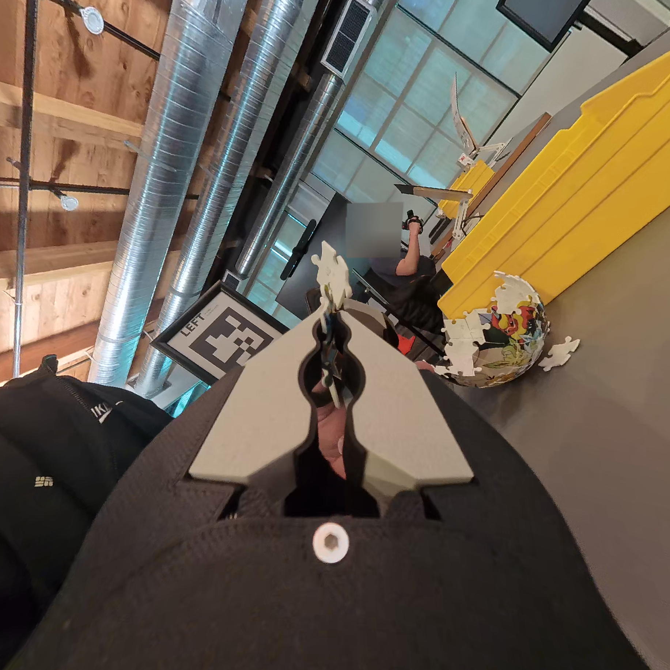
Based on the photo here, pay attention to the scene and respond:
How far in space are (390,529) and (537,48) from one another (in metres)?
5.639

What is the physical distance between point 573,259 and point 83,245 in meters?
3.841

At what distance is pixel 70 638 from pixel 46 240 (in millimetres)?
3671

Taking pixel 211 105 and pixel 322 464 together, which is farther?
pixel 211 105

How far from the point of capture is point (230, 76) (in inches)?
115.08

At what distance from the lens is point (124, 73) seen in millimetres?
2337

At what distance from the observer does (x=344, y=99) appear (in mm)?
4329

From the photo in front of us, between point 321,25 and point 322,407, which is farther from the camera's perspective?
point 321,25

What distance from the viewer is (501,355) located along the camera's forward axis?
271 mm

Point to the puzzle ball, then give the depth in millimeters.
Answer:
[507,339], 265 millimeters

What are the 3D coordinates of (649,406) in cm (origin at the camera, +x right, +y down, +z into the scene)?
(19.6, 4.5, 18.6)

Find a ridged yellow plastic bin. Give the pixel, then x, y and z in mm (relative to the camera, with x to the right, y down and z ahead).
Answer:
(587, 180), at (246, -150, 295)

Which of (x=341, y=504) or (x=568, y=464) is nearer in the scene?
(x=568, y=464)

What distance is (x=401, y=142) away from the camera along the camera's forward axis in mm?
4406

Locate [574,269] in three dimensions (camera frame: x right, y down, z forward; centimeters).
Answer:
(26.7, -7.2, 33.6)

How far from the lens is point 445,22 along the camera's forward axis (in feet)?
12.665

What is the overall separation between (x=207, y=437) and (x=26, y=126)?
8.753 ft

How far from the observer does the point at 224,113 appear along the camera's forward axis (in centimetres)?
311.5

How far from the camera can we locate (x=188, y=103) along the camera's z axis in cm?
230.7
